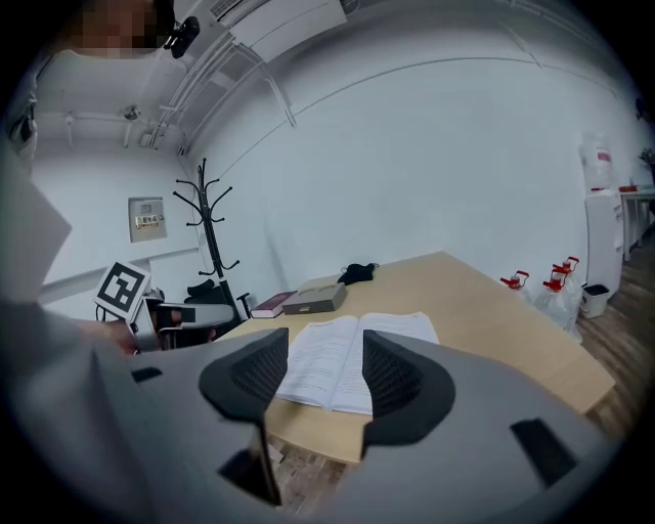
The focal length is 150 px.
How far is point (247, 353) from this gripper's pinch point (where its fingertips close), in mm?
51

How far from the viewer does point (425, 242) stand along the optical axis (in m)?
0.863

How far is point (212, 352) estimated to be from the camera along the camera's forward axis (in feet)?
0.205

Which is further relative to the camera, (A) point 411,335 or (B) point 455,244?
(B) point 455,244

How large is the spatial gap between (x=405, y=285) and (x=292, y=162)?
1.181m

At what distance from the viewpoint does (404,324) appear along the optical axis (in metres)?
0.314

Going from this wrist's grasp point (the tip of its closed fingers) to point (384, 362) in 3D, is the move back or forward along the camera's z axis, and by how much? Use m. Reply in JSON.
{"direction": "back", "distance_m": 0.029}

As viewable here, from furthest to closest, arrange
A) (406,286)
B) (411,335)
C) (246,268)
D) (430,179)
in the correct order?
(246,268), (430,179), (406,286), (411,335)

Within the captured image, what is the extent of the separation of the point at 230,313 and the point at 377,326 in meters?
0.311

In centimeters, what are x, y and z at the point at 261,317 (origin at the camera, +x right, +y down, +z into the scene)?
(-29.8, 28.5, 65.8)

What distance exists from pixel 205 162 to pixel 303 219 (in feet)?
2.536

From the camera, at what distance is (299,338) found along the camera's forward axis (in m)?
0.412

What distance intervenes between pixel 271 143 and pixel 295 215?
71.8 centimetres

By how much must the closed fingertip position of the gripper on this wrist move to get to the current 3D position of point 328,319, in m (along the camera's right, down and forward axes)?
(0.014, 0.157, 0.383)

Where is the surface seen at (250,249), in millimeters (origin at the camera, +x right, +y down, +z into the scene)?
(-756, -72, 1455)

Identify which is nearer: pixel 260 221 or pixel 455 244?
pixel 455 244

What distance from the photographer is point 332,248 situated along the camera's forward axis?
1118 millimetres

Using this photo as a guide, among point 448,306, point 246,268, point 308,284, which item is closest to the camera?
point 448,306

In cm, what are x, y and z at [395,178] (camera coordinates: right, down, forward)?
(43.7, -48.9, 86.4)

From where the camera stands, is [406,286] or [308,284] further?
[308,284]

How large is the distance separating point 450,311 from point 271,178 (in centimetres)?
144.1

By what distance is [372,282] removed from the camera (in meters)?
0.719

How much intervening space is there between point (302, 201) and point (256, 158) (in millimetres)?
698

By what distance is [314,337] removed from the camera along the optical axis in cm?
38.3

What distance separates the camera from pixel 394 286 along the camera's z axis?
59.2 centimetres

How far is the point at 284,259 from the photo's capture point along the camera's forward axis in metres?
1.307

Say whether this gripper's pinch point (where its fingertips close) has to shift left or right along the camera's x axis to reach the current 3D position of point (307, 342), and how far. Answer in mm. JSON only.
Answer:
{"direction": "left", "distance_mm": 41}
